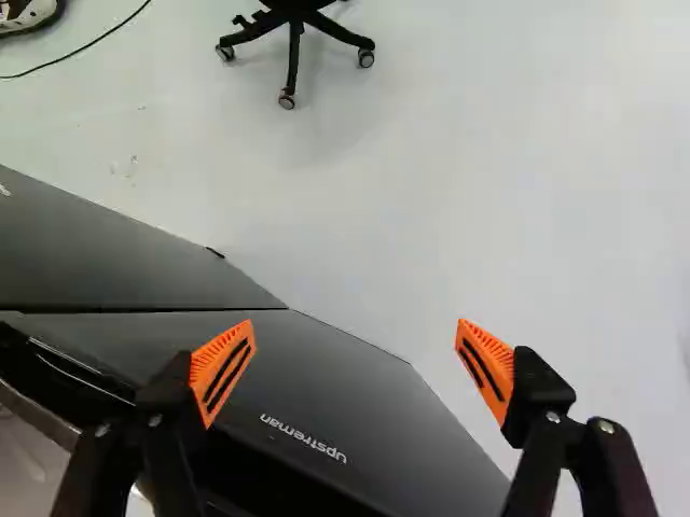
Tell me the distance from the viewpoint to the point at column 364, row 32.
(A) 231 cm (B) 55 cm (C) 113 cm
C
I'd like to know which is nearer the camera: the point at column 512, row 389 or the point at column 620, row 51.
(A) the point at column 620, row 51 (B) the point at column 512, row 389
B
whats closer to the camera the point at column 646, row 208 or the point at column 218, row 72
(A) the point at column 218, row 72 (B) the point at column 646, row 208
B
